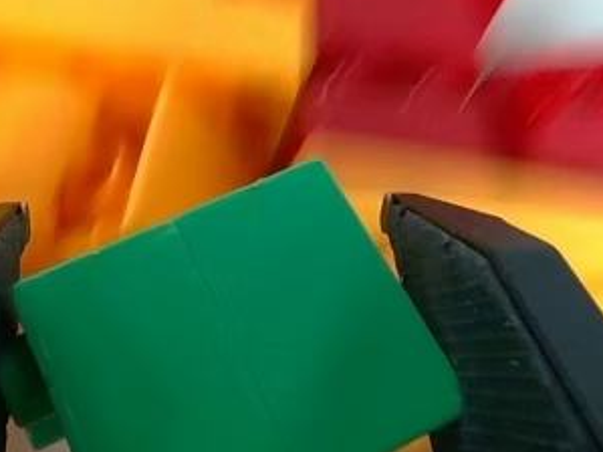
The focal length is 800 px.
Question: depth from camera for pixel <351, 150>
Give it in cm. Just the number.
Answer: 13.0

Question: What's the 3D distance pixel <130, 305> to the green block seen at <222, 366>? Give it in cm. Just the number.
Answer: 1.1

Question: Could you tell me how far apart pixel <333, 237> and pixel <305, 229> really are? Give it in cm. Just the number.
Answer: 0.3

Question: Estimate the real-world distance between pixel <1, 71> and pixel <154, 410>. Give it in cm. Just the number.
Answer: 6.9

